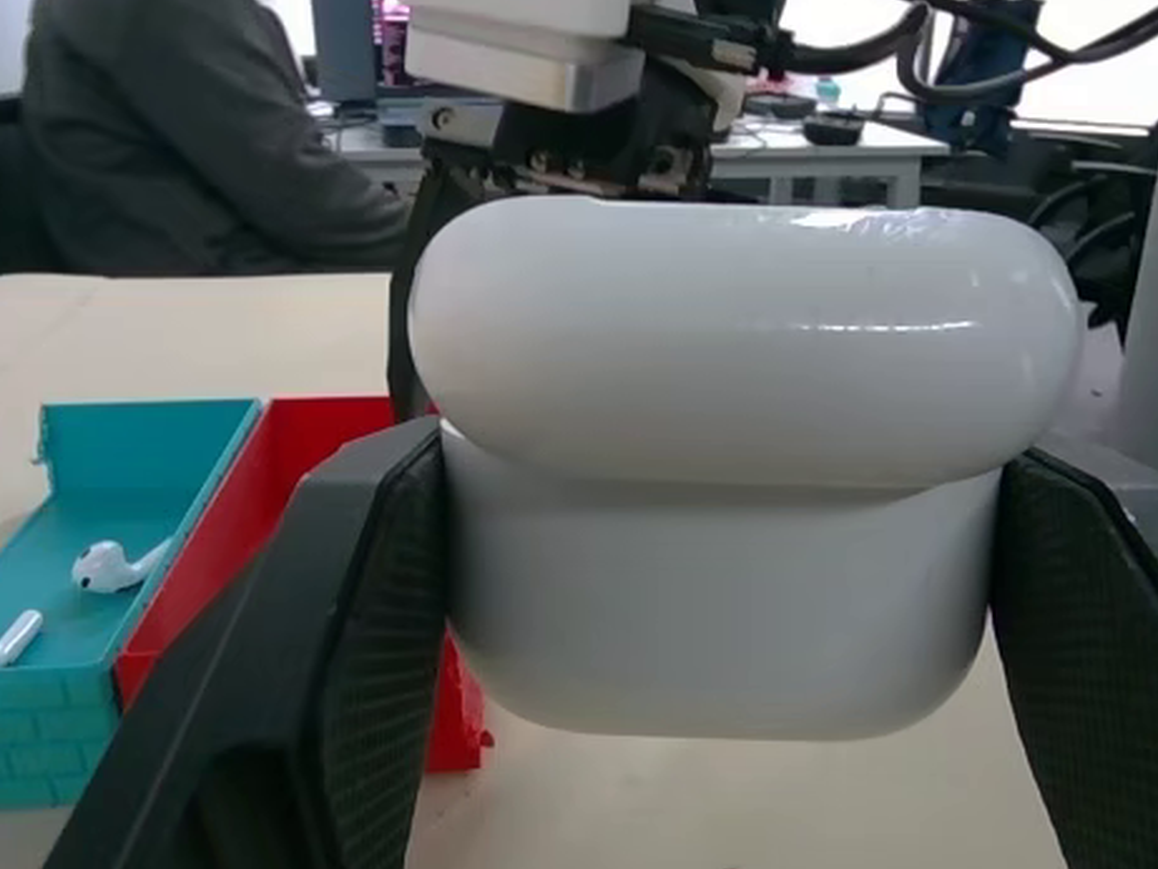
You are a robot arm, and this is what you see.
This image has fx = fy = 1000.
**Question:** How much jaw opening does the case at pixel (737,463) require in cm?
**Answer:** Approximately 4.9 cm.

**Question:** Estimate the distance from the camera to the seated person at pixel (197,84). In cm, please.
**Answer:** Approximately 94.3 cm.

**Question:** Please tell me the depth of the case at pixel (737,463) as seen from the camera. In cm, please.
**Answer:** Approximately 7.7 cm.

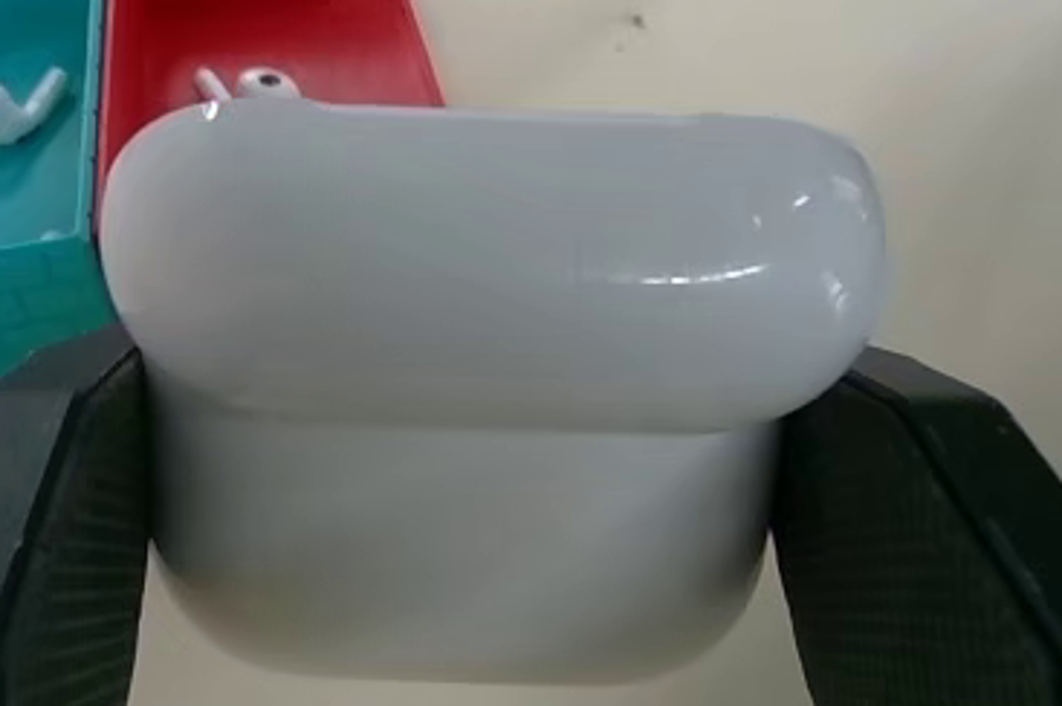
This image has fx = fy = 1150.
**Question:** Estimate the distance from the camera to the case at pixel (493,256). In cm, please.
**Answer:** Approximately 7.6 cm.

